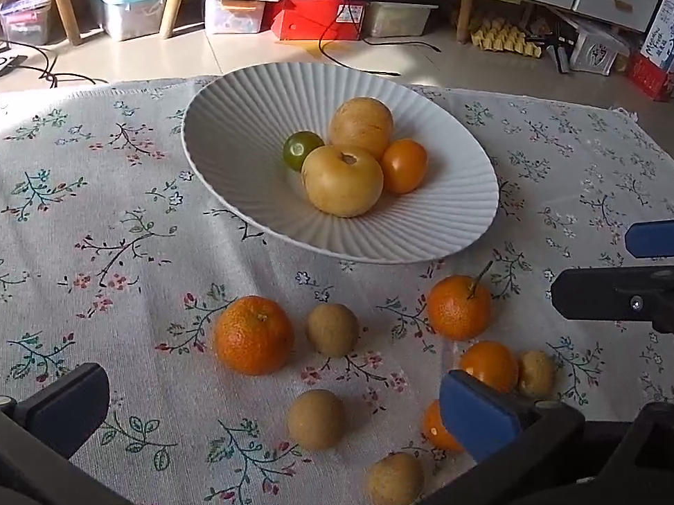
Where is the floral cloth seen at (48, 222) vertically in the frame compared to the small brown fruit seen at (316, 418), up or down? Format: JSON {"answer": "up"}
For the small brown fruit seen at (316, 418) to reach the ribbed white plate seen at (235, 166), which vertical direction in the image does it need to move? Format: JSON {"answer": "up"}
The camera is staying still. Which way should the floral cloth seen at (48, 222) move so it's centred from side to side in the photo? Format: JSON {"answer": "right"}
